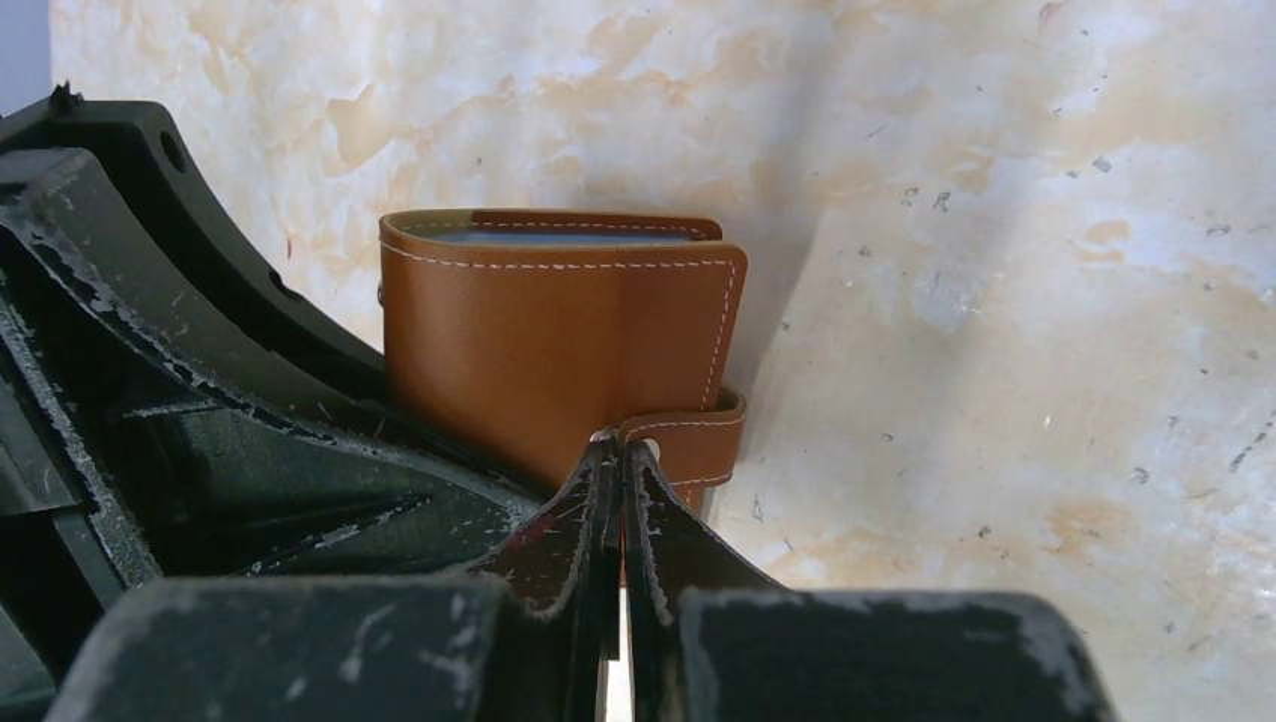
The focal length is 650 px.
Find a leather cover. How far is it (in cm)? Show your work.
Position in the image: (560, 334)
Edges: (386, 346), (724, 364)
Size in the image = sqrt((724 - 386)^2 + (364 - 346)^2) = 338 px
True size: about 7.4 cm
Depth = focal length * true size / size in the image = 650 * 7.4 / 338 = 14.2 cm
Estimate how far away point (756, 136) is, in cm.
16.1
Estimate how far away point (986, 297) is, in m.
0.14
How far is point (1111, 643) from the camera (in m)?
0.13
